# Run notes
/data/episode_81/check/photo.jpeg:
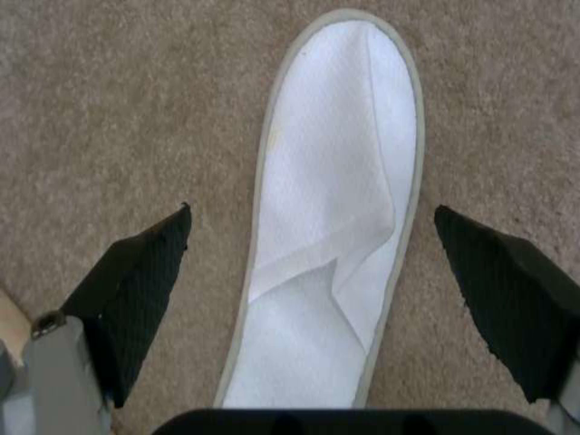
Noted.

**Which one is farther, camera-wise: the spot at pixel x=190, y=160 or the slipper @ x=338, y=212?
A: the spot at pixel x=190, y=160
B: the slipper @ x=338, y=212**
A: the spot at pixel x=190, y=160

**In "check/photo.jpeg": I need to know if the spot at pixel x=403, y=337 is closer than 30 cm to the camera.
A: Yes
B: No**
A: Yes

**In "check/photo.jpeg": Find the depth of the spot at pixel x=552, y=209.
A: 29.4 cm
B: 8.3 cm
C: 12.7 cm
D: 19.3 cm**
D: 19.3 cm

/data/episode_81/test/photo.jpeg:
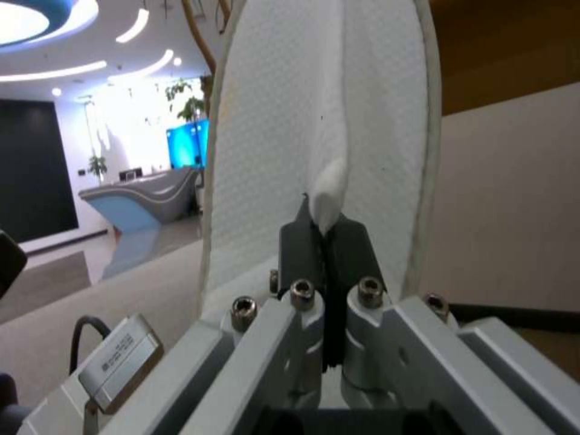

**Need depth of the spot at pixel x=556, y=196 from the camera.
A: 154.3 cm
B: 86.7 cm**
B: 86.7 cm

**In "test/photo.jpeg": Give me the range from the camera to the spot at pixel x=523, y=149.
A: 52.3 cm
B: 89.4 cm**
B: 89.4 cm

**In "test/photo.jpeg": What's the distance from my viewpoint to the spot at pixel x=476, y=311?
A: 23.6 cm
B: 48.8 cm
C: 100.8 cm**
C: 100.8 cm

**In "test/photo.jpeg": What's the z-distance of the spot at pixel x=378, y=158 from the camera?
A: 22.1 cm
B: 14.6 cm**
B: 14.6 cm

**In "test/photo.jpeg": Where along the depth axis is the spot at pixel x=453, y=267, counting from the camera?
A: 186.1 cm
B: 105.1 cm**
B: 105.1 cm

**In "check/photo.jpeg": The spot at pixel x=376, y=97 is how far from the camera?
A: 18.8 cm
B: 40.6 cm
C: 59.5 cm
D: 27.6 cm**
A: 18.8 cm

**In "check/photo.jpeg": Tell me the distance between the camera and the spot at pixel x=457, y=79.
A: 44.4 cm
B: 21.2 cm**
B: 21.2 cm

